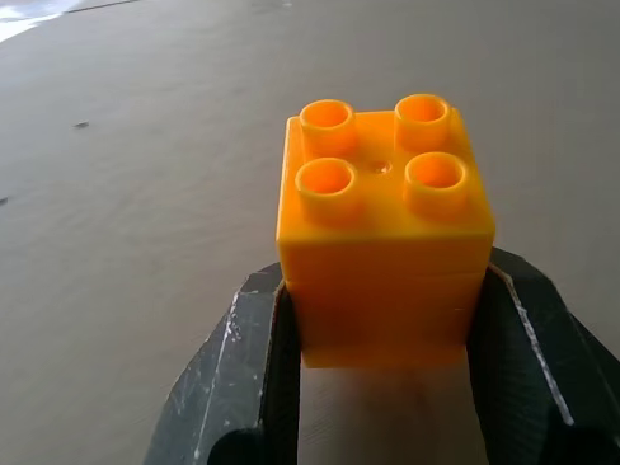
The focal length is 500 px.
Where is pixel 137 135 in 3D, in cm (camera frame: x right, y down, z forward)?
(-5.8, -3.3, 17.2)

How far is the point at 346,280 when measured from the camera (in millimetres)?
78

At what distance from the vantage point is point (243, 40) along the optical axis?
21.6 centimetres

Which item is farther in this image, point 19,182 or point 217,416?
point 19,182

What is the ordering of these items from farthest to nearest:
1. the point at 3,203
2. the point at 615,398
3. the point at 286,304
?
1. the point at 3,203
2. the point at 286,304
3. the point at 615,398

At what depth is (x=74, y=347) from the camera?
0.116m

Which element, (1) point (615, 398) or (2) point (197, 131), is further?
(2) point (197, 131)

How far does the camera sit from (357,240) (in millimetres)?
73

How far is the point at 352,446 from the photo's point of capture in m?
0.085

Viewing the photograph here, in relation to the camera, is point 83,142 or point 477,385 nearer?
point 477,385

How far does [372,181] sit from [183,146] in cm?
10.1

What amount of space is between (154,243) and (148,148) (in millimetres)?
44

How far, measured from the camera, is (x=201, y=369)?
6.7cm

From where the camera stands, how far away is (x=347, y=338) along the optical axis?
8.9 centimetres

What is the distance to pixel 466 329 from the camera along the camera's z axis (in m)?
0.087

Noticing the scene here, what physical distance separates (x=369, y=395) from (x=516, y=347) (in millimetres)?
32

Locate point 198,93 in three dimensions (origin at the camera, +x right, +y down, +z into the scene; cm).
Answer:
(-4.1, -5.1, 18.7)

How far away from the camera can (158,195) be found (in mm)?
150

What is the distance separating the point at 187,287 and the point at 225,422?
6.9 centimetres

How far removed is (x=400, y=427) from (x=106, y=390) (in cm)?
6.2

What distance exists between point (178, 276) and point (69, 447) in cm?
4.5

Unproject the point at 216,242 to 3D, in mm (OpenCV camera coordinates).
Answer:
(-25, 3, 135)

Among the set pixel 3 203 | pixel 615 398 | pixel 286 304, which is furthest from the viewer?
pixel 3 203
